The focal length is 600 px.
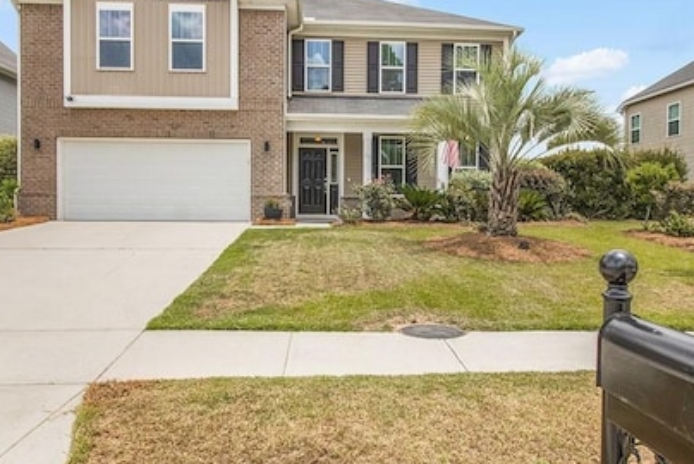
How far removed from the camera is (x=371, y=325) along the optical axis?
6.50 m

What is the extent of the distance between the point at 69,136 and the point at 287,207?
6.29 metres

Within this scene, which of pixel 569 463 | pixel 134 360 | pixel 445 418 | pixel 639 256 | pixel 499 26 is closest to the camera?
pixel 569 463

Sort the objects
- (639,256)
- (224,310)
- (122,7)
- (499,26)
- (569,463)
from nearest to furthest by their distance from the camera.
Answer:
(569,463) → (224,310) → (639,256) → (122,7) → (499,26)

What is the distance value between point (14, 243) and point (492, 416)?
439 inches

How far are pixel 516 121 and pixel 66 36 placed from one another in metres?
12.1

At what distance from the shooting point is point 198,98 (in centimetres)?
1620

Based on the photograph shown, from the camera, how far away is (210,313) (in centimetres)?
686

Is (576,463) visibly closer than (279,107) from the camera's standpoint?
Yes

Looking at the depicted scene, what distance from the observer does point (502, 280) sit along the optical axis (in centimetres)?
847

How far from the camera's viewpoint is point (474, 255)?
1024 cm

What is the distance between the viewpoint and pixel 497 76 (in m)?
10.8

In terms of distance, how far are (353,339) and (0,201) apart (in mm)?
13099

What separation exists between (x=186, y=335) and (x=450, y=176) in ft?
39.2

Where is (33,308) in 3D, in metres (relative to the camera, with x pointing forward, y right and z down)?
(7.07, -3.76, 0.92)

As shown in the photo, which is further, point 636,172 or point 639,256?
point 636,172

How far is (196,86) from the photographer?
53.2 ft

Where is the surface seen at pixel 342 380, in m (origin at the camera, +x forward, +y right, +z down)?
(4.62, -0.03, 1.16)

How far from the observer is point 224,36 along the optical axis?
53.4ft

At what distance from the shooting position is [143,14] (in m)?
16.1

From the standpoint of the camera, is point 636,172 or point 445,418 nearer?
point 445,418

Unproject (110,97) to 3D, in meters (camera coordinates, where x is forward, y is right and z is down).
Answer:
(16.04, -6.38, -3.63)

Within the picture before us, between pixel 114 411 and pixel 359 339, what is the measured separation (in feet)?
8.63
